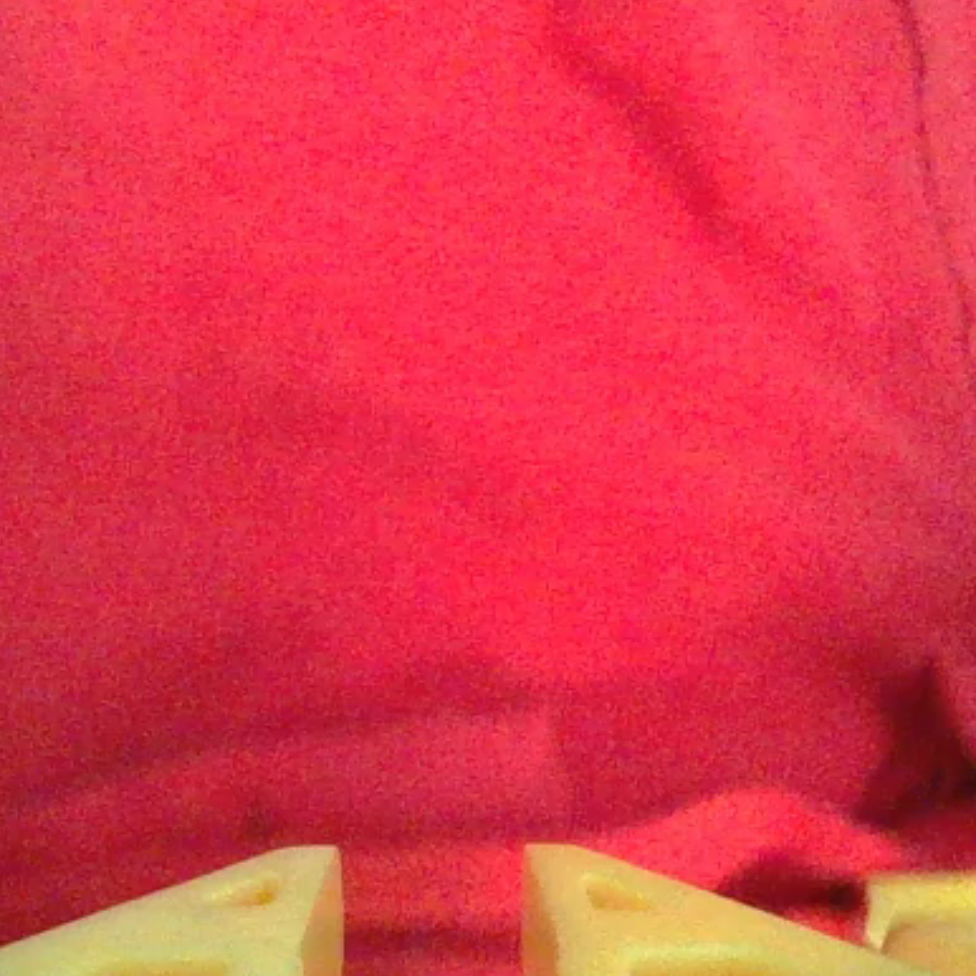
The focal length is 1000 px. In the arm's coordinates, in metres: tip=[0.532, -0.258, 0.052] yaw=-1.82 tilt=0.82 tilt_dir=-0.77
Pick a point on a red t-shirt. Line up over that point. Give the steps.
Red t-shirt: pixel (423, 398)
Spot straight below the gripper: (354, 882)
Error right in the picture ≈ 0.011 m
Error up in the picture ≈ 0.059 m
Picture right, in the arm's axes = (cos(yaw), sin(yaw)) = (cos(-1.82), sin(-1.82)) = (-0.247, -0.969)
Picture up, in the arm's axes = (-sin(yaw), cos(yaw)) = (0.969, -0.247)
Move = error right · picture right + error up · picture up = 0.011 · (-0.247, -0.969) + 0.059 · (0.969, -0.247) = (0.054, -0.025) m
New position = tip + move = (0.532, -0.258) + (0.054, -0.025) = (0.586, -0.283) m
Length of the move = √(0.054² + (-0.025)²) = 0.060 m
Lined up already (within 0.02 m)? 0.060 ≥ 0.02, so no
